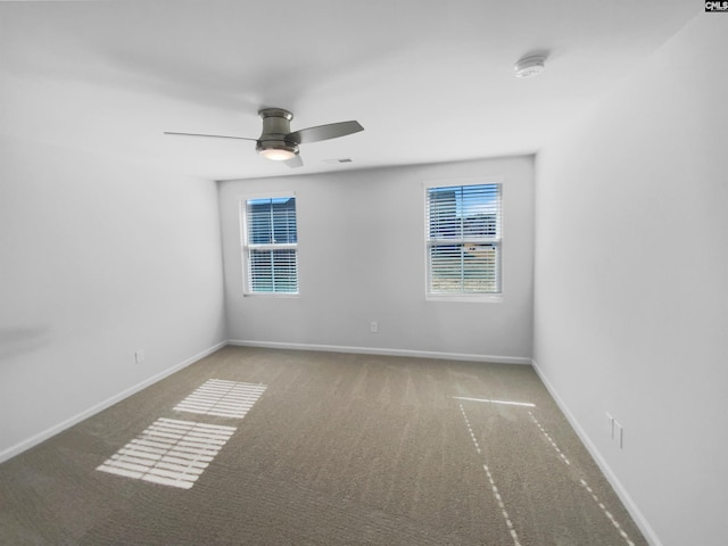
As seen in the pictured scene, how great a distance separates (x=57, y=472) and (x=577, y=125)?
438cm

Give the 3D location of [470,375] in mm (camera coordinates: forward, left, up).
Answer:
(3318, -1155, -1118)

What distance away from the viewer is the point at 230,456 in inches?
85.0

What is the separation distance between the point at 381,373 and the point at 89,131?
131 inches

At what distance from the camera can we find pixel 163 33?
1.26m

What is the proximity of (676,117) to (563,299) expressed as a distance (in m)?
1.61

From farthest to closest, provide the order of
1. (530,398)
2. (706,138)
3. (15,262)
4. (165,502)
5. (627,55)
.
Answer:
1. (530,398)
2. (15,262)
3. (165,502)
4. (627,55)
5. (706,138)

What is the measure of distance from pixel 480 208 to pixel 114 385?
424cm

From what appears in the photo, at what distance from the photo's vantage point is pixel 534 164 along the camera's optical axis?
334 centimetres

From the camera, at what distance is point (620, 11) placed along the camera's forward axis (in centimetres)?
119

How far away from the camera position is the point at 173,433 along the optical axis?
2441 mm

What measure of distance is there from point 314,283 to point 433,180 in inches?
78.8

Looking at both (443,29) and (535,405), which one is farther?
(535,405)

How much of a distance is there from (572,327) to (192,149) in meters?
3.59

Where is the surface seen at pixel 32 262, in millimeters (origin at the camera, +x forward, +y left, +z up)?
(2336, 2534, 83)

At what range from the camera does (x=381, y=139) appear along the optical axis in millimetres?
2676

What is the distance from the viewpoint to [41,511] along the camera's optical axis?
174cm

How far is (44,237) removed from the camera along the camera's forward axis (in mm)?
2416

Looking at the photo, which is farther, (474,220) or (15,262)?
(474,220)

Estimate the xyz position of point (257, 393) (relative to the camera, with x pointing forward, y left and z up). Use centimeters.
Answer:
(307, 107, -121)

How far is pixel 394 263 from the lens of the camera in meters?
3.82

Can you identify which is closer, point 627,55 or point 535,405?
point 627,55

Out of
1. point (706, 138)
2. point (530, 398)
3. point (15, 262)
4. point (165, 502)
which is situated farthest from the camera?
point (530, 398)
